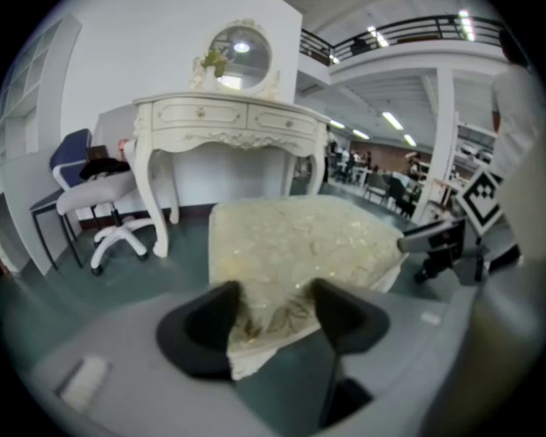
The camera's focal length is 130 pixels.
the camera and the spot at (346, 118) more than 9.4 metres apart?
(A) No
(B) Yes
(A) No
